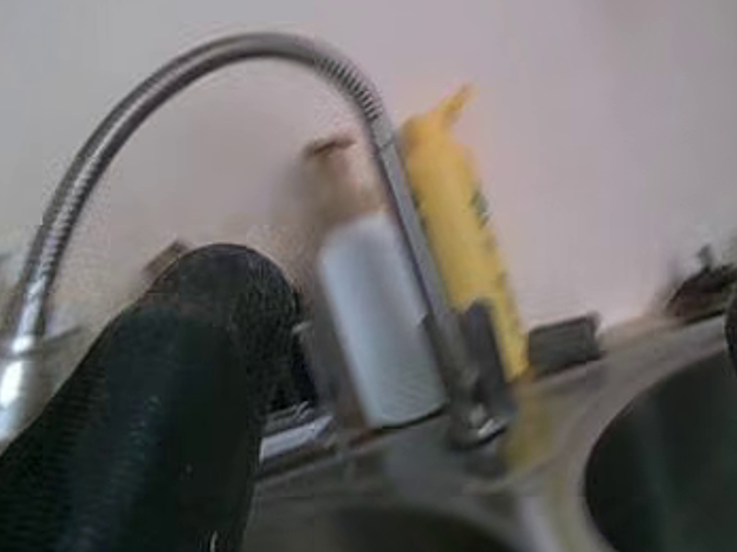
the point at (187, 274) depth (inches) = 3.6
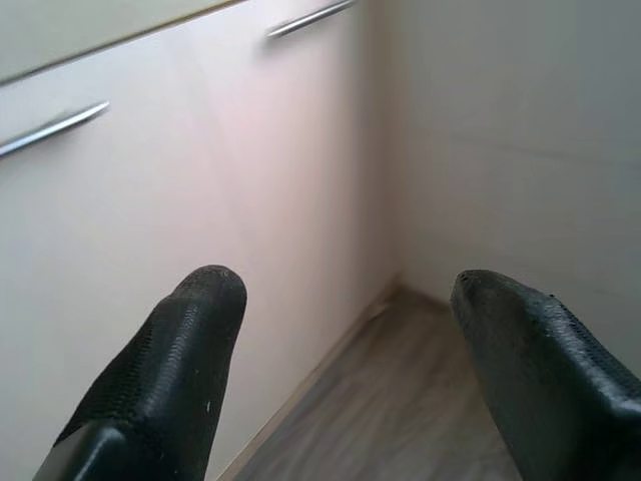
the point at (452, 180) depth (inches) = 31.8
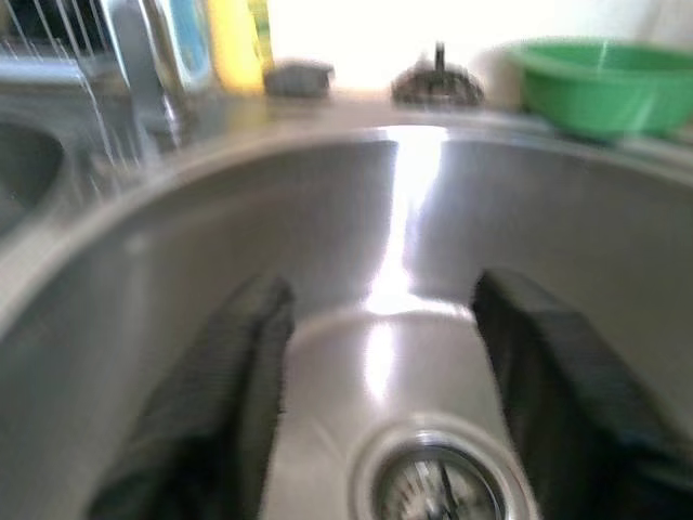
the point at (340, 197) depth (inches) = 12.1
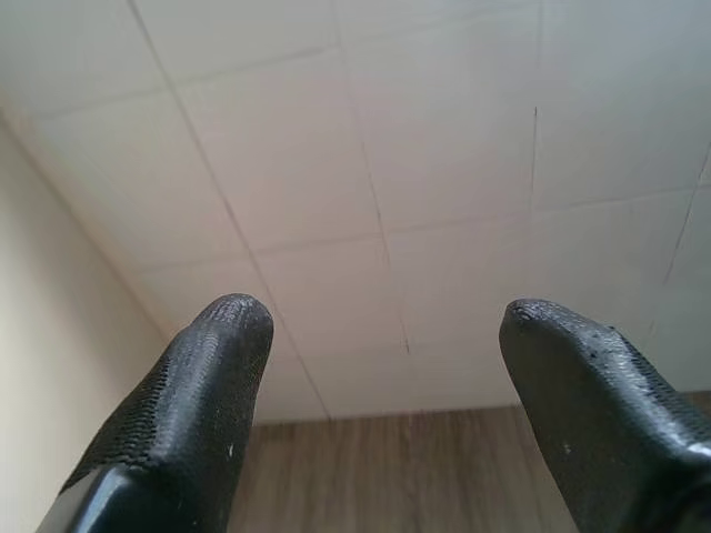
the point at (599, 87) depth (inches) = 17.9
